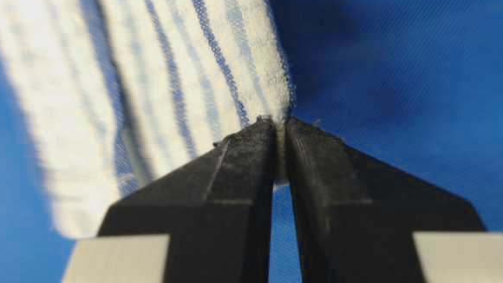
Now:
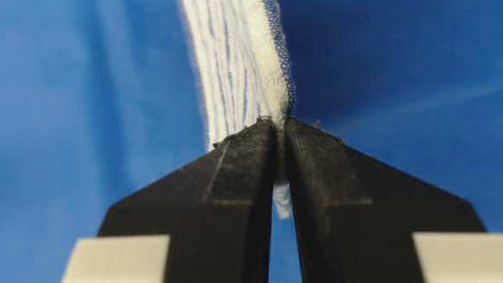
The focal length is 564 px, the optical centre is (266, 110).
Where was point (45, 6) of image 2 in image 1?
out of view
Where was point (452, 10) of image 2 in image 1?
out of view
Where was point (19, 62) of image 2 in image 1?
out of view
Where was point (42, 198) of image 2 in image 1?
out of view
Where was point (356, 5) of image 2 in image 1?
out of view
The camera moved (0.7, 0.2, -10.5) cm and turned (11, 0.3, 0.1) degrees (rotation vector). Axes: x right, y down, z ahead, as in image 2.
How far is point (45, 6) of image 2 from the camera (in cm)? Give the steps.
Match in image 1: out of view, so can't triangulate
Depth ≈ 37.5 cm
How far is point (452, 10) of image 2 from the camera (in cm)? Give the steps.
Match in image 1: out of view, so can't triangulate
Depth ≈ 34.6 cm
